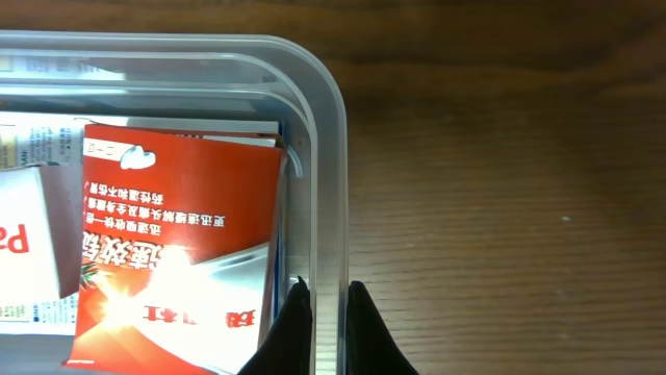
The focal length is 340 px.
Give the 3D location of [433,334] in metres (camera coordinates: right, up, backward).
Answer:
(0.056, -0.080, -0.181)

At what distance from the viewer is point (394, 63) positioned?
16.7 centimetres

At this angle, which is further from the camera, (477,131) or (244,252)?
(477,131)

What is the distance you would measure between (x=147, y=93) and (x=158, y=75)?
0.011 meters

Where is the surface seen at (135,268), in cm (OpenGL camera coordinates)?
(-6.6, -2.8, -11.5)

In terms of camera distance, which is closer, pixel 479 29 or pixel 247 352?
pixel 247 352

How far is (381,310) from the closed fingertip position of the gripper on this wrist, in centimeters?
9.5

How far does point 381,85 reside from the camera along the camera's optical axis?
0.553 feet

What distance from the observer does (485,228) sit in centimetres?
17.5

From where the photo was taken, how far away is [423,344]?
18.2 centimetres

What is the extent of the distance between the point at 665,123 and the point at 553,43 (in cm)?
7.0

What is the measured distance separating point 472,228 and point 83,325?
173 mm

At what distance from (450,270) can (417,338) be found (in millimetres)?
41

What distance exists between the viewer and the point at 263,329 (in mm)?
116

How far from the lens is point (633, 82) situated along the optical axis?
6.55 inches

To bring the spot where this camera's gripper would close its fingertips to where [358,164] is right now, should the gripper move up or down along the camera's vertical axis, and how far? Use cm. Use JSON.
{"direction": "up", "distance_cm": 4.6}

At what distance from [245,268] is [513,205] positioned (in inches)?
5.44

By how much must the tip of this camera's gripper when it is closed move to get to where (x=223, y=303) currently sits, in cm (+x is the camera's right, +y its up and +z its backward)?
(-3.6, -0.5, -1.9)

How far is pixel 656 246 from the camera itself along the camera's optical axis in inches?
6.86

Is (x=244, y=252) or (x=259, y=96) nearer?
(x=244, y=252)

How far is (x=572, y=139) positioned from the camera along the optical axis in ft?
0.556

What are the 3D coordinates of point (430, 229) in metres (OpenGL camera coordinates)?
(0.052, -0.023, -0.175)

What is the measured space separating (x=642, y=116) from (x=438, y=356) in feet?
0.530

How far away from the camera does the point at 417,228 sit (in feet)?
0.575

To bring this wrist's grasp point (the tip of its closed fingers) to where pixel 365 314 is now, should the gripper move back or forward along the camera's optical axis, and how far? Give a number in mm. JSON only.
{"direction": "back", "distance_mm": 19}
